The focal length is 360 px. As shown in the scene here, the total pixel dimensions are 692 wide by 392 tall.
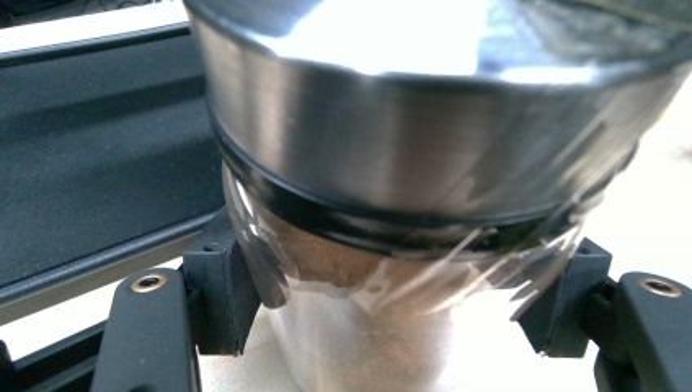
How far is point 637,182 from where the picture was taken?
18.4cm

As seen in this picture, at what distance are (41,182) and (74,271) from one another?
66 millimetres

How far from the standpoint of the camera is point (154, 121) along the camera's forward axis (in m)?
0.197

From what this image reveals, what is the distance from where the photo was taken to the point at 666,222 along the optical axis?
168 millimetres

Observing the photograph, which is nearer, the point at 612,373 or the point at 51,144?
the point at 612,373

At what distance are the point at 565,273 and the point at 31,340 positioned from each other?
0.567ft

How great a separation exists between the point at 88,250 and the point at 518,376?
6.25 inches

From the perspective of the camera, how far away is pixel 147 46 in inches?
10.17

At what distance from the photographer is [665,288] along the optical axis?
0.064 m

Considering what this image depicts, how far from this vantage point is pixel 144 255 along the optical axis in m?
0.141

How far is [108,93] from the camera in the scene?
0.707ft

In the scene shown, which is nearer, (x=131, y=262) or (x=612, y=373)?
(x=612, y=373)

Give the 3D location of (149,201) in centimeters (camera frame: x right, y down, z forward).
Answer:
(-8.8, 0.2, 15.7)

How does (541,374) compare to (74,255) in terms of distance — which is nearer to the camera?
(541,374)

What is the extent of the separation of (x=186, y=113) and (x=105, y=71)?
84 millimetres

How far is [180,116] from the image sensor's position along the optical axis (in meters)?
0.200

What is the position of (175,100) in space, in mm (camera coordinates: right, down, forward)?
(-102, -57, 211)

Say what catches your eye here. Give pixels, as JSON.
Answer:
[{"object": "jar", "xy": [408, 164]}]
